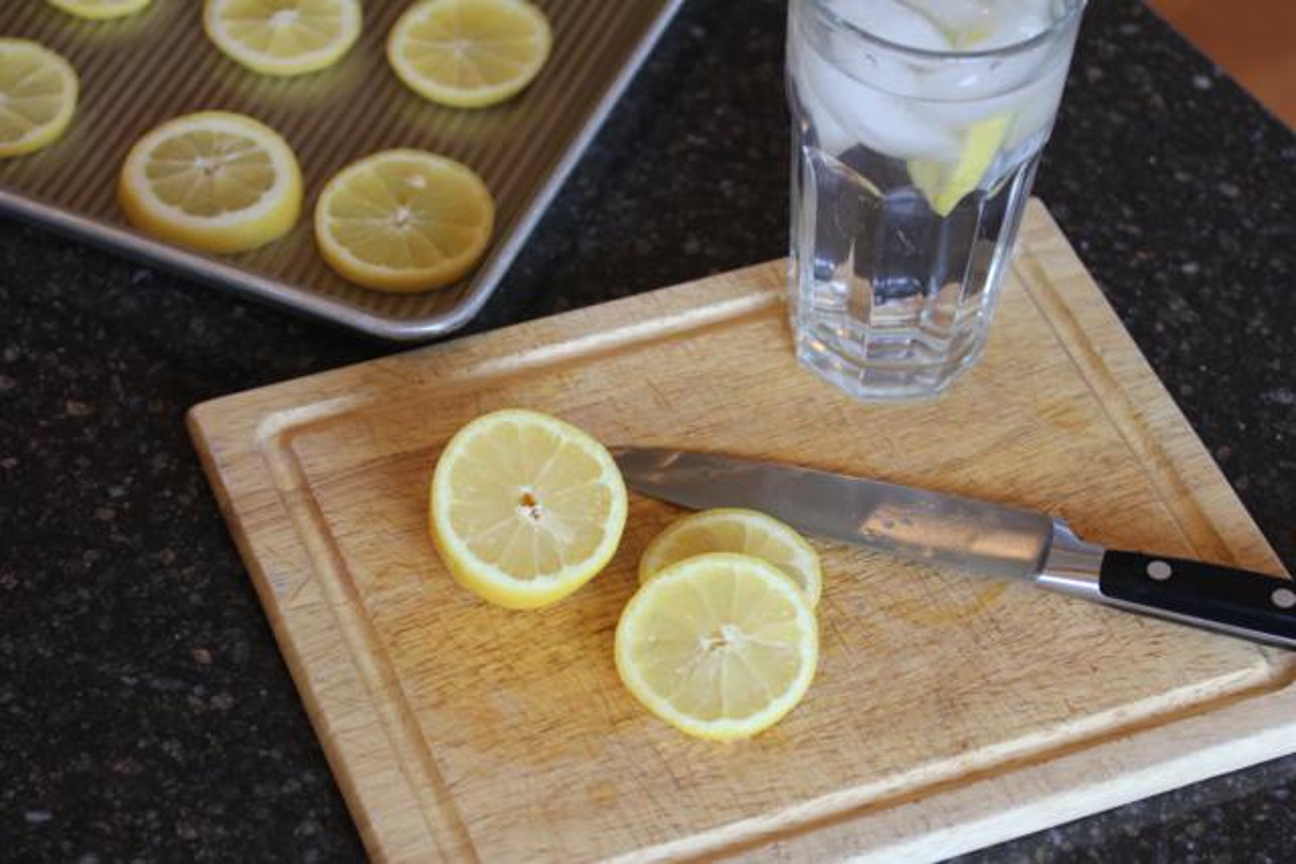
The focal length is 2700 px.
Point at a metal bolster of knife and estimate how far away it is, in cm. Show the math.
Location: (1072, 565)
Opposite edges: (1054, 521), (1090, 599)
Apparent size = sqrt((1090 - 1054)^2 + (599 - 521)^2) = 86 px
Physical size ≈ 2.5 cm
Depth = focal length * physical size / apparent size = 2700 * 2.5 / 86 = 78.5 cm
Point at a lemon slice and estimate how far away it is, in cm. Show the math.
Location: (717, 646)
Opposite edges: (616, 648), (817, 642)
Apparent size = sqrt((817 - 616)^2 + (648 - 642)^2) = 201 px
Physical size ≈ 5.5 cm
Depth = focal length * physical size / apparent size = 2700 * 5.5 / 201 = 73.9 cm
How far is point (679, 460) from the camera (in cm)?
79.7
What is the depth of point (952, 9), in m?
0.740
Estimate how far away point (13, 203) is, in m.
0.840
